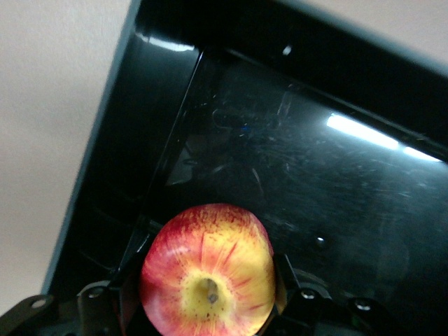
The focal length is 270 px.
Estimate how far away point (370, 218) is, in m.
0.219
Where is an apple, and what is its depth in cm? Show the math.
Pixel: (207, 285)
Edge pixels: (142, 269), (274, 269)
Size in the image = 274 − 142 = 132 px
Physical size ≈ 6.4 cm
Distance = focal length × physical size / size in the image = 270 × 6.4 / 132 = 13.1 cm
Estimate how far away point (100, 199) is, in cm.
15.6
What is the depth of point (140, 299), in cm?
14.8
